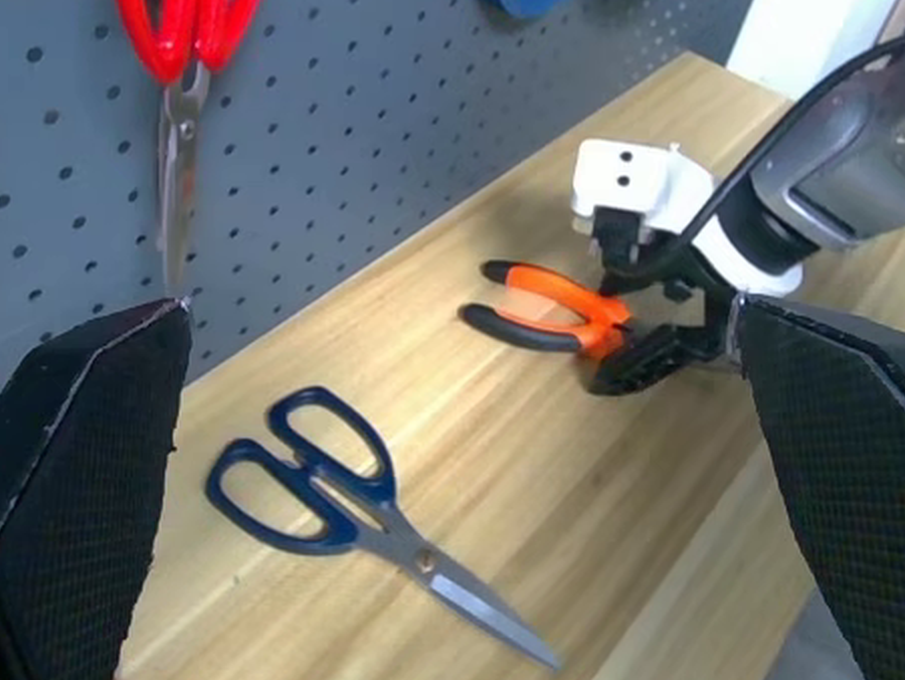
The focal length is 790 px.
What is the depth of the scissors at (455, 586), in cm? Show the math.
Physical size ≈ 15.0 cm
Endpoints: (290, 462), (560, 665)
Size in pixels = √((560 - 290)² + (665 - 462)²) = 338 px
Distance from the camera = focal length · physical size / size in pixels = 790 · 15.0 / 338 = 35.1 cm
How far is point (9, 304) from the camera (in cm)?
31.8
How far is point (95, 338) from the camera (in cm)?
8.2
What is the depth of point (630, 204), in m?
0.38
